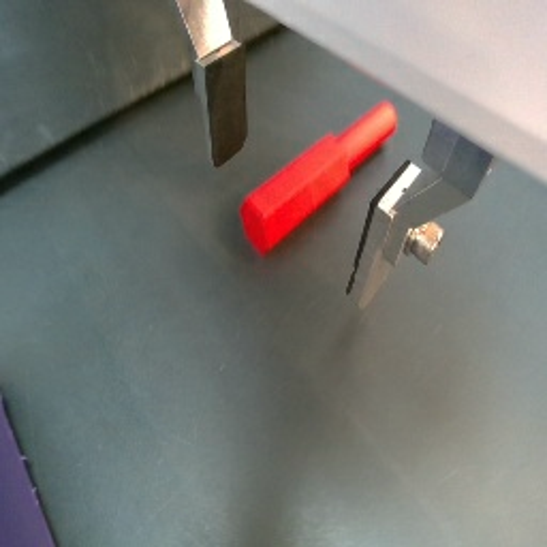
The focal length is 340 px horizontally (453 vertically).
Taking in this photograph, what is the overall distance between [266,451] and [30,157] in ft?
0.54

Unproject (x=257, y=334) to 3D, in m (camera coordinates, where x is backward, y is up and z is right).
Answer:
(-0.141, -0.018, -0.004)

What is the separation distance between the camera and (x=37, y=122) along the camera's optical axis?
0.570ft

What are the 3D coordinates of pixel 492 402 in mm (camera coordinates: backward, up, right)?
(-131, -38, 89)

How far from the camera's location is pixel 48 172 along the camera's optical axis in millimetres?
181

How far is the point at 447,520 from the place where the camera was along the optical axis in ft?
0.37

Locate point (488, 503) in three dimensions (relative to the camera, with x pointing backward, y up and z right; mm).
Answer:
(-115, -59, 77)

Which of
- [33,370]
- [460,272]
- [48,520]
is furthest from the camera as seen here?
[460,272]

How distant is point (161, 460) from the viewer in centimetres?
11.8

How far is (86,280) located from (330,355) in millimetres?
111

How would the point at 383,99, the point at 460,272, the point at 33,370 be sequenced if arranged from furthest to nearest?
the point at 383,99, the point at 460,272, the point at 33,370

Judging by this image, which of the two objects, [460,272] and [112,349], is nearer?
[112,349]

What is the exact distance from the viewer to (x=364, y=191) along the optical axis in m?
0.18

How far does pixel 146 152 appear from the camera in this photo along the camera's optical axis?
0.624ft

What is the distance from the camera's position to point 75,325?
0.14 meters

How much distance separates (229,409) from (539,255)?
0.531ft

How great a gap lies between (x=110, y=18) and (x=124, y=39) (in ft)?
0.03

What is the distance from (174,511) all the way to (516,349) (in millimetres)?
146

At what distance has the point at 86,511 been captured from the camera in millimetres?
110

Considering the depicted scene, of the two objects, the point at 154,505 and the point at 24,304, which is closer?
the point at 154,505

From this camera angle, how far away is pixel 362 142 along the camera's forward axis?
0.576 feet

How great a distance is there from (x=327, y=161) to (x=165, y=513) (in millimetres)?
129

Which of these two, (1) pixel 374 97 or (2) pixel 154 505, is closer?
(2) pixel 154 505
